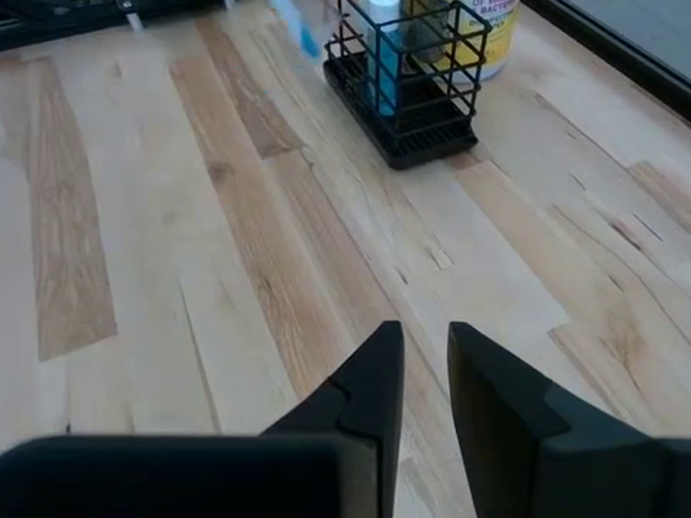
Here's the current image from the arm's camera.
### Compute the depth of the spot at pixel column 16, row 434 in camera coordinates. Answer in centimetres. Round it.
27 cm

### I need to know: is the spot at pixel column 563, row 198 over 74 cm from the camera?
nope

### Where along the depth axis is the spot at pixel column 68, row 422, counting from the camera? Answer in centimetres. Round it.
27 cm

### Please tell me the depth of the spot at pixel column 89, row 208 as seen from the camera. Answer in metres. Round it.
0.37 m

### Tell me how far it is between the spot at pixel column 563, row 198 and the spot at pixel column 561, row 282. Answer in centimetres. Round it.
8 cm

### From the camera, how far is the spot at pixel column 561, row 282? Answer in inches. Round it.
12 in

